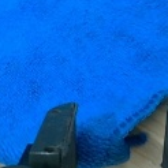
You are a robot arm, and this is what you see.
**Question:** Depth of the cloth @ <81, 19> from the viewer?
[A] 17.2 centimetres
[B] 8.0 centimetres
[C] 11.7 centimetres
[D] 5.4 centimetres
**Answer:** A

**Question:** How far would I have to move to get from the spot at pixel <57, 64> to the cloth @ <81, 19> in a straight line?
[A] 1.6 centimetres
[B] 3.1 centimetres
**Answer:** B

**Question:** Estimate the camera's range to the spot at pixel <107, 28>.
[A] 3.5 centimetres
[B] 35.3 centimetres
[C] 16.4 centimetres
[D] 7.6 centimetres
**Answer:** C

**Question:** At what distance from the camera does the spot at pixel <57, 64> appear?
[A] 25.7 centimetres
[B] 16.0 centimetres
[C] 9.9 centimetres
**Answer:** B

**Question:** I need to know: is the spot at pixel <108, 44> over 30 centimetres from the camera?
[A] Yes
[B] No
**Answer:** B

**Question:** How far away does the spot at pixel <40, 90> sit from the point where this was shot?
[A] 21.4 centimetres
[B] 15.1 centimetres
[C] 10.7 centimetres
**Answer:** B

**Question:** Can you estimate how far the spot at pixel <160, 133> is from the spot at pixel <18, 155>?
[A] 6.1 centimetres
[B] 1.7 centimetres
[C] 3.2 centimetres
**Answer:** A

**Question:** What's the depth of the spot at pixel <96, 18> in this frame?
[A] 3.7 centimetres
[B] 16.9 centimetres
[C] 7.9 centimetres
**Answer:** B

